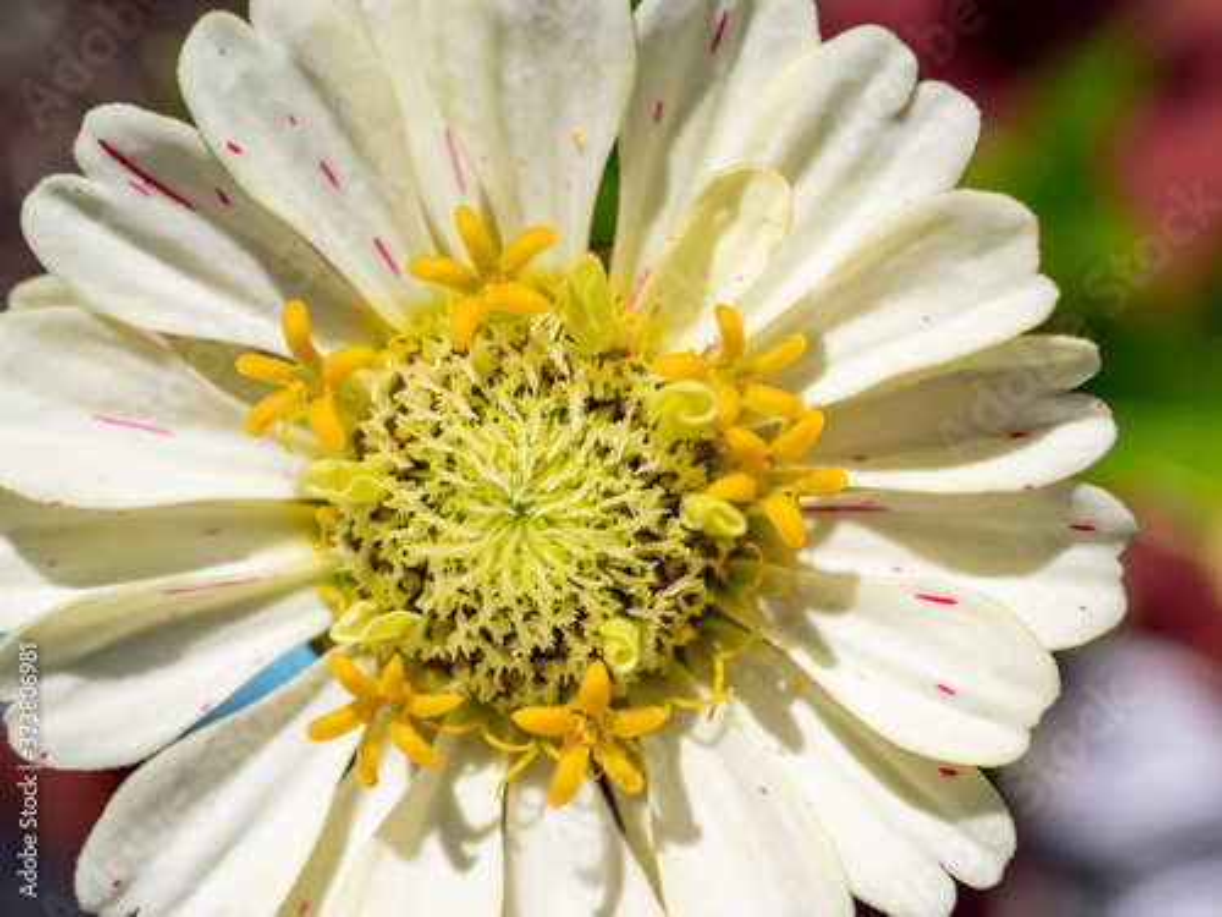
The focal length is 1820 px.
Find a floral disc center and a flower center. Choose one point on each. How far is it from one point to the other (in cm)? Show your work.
Floral disc center: at (519, 517), depth ~ 10.5 cm
Flower center: at (536, 507), depth ~ 10.4 cm
Gap across the image ~ 0.1 cm
Depth gap = 10.5 - 10.4 = 0.1 cm
Straight-line distance = sqrt(gap across the image**2 + depth gap**2) = sqrt(0.1**2 + 0.1**2) = 0.1 cm
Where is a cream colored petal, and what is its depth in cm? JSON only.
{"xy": [179, 240], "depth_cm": 10.3}
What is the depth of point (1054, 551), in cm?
10.0
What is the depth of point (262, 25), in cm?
9.8
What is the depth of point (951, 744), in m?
0.098
